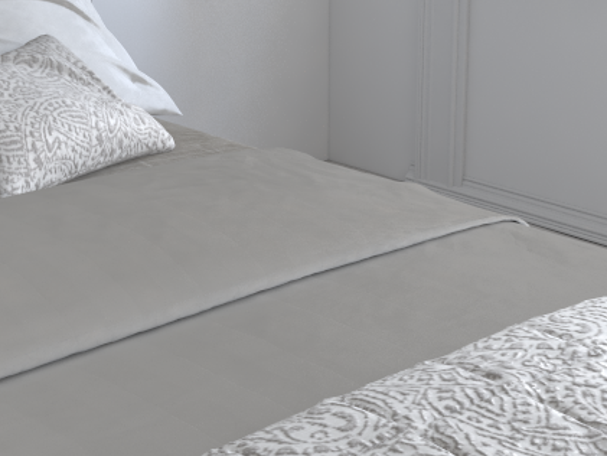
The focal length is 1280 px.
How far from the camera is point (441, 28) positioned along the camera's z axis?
382 centimetres

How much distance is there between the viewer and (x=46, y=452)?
1284 mm

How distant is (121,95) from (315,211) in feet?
2.86

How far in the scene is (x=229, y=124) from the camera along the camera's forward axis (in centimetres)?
400

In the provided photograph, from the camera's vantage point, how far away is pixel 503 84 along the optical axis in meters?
3.73

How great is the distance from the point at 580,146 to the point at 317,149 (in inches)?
39.3

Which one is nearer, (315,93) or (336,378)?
(336,378)

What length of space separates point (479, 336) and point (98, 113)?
97 cm

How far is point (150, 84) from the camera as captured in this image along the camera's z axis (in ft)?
8.95

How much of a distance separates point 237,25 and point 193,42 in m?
0.18

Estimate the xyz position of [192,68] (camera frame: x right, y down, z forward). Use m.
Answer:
(-0.33, -0.48, 3.84)

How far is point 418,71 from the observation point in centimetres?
392

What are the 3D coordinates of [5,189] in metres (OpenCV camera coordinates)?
(-0.48, -0.06, 2.05)

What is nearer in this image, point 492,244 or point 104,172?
point 492,244

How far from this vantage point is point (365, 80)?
4.13 m

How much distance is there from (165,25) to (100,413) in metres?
2.50

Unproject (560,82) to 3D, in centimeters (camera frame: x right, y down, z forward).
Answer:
(70, -40, 359)

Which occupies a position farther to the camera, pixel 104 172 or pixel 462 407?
pixel 104 172

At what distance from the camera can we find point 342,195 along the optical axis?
2.01 meters

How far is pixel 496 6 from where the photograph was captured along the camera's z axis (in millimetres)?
3683

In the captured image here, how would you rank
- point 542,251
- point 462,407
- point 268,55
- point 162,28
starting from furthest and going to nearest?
point 268,55 > point 162,28 > point 542,251 > point 462,407

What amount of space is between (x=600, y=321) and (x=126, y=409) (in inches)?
21.6

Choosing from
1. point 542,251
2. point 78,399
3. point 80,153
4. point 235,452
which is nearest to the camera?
point 235,452
